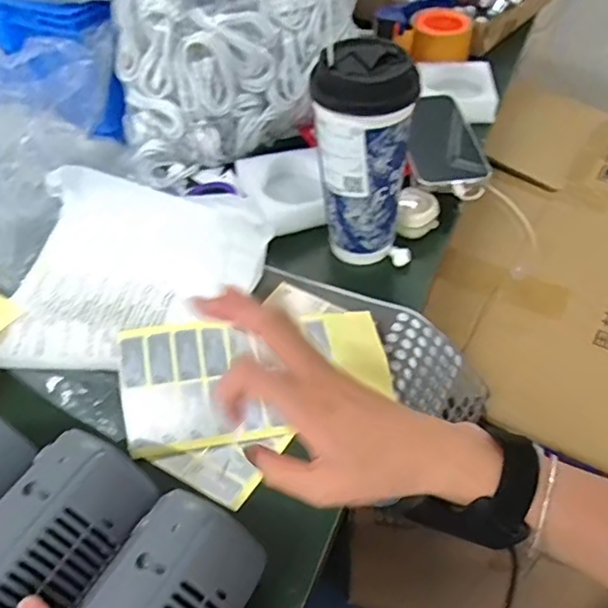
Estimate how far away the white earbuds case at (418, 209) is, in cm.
59.0
